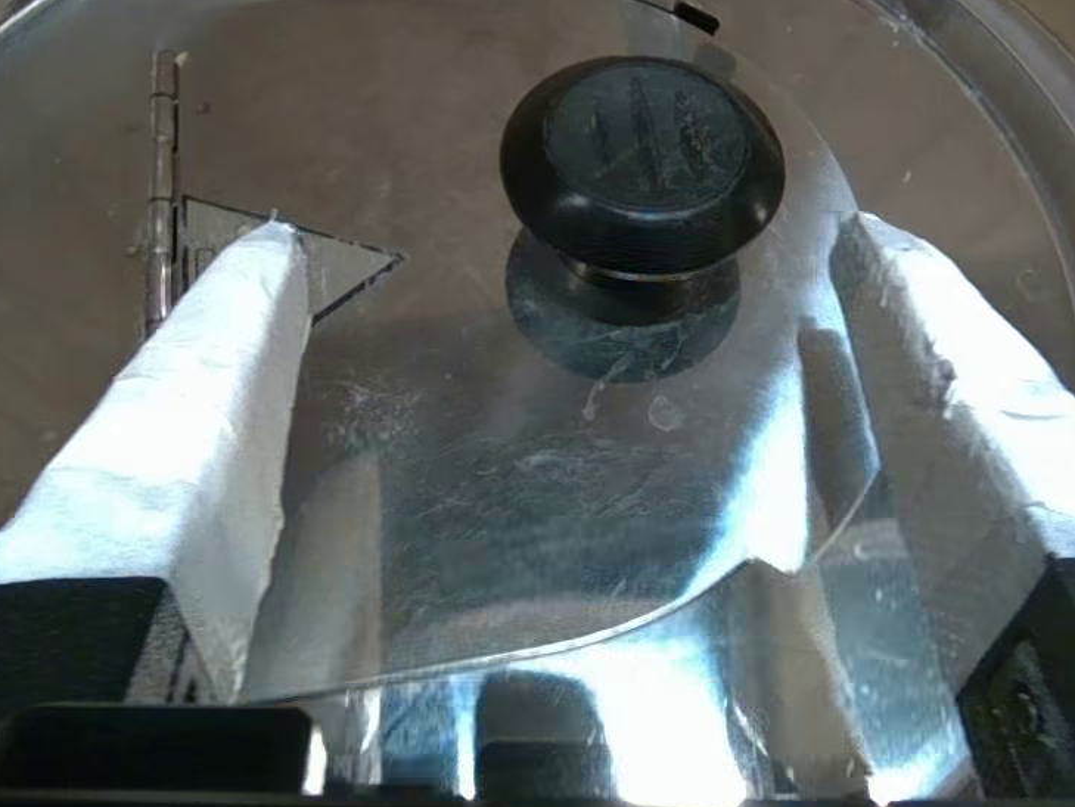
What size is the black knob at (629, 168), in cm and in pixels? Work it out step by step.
Real span ≈ 4.2 cm
Endpoints: (502, 168), (783, 168)
Span in pixels = 783 - 502 = 281 px
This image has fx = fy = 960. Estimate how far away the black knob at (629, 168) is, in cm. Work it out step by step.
Depth = focal length * real span / span in pixels = 960 * 4.2 / 281 = 14.3 cm
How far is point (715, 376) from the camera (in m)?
0.144
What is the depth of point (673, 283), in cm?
15.5
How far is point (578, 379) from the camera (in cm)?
14.6
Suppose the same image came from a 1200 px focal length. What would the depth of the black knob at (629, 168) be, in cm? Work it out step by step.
Depth = focal length * real span / span in pixels = 1200 * 4.2 / 281 = 17.9 cm
